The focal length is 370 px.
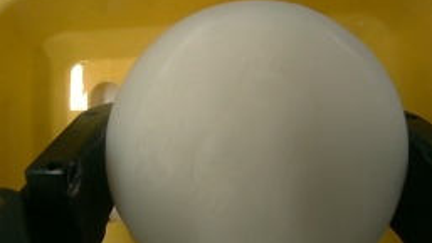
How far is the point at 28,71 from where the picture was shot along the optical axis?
10.2 cm

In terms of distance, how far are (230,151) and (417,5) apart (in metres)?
0.074

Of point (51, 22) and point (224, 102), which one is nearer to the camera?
point (224, 102)

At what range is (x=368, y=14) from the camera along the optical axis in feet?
0.355

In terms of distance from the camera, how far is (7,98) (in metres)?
0.096

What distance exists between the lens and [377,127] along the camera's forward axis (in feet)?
0.211

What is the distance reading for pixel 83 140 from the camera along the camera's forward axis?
6.7 centimetres

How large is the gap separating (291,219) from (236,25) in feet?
0.115

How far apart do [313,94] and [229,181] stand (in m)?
0.020

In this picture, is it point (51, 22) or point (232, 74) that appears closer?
point (232, 74)

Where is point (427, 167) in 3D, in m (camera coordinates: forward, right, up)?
(0.070, 0.040, -0.009)

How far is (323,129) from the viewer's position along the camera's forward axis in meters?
0.062

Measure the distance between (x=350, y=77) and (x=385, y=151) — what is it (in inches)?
0.58

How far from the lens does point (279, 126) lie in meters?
0.061

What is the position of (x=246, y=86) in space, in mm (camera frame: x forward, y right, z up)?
(61, 5, 6)

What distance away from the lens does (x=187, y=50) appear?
64mm

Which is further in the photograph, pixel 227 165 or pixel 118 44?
pixel 118 44

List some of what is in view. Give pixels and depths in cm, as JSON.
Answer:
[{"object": "shallow yellow plastic tray", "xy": [4, 52], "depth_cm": 9.5}, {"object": "smooth white ball", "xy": [256, 150], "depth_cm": 6.1}]
